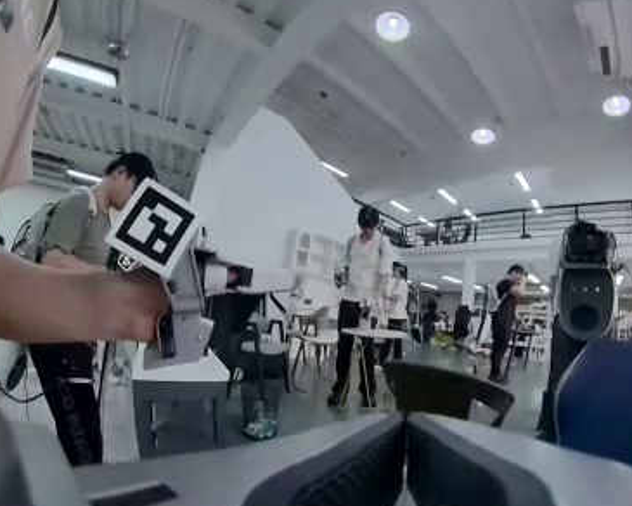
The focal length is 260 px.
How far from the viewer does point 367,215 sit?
2.224 metres

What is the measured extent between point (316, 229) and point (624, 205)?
21.277ft

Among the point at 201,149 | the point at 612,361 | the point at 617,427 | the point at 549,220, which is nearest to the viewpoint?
the point at 617,427

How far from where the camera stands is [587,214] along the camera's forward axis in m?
3.725

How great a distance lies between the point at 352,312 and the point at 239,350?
0.993 meters

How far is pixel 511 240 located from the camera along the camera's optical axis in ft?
16.118

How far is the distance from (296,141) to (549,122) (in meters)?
6.204

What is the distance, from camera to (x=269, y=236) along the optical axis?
4.182 metres

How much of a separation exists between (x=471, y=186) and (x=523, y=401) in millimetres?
6494

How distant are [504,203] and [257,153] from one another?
6.452 metres

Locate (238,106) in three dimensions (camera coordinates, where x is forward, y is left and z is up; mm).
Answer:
(2348, 759, 1304)

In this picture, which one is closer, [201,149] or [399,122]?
[201,149]

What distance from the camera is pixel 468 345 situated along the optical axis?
16.929 feet

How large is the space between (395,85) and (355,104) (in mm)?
1206

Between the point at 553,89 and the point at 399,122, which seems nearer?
the point at 553,89

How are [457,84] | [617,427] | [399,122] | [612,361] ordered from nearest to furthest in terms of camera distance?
[617,427] < [612,361] < [457,84] < [399,122]

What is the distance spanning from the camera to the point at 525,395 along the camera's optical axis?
76.79 inches

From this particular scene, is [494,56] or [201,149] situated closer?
[201,149]

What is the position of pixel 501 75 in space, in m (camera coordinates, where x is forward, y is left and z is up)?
(4.273, -3.688, 4.180)

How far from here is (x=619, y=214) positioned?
307.2cm

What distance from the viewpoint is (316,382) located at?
2634mm

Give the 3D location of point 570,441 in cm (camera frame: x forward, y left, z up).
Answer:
(36.7, -65.3, -52.4)

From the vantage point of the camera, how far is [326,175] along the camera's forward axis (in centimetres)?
492.8
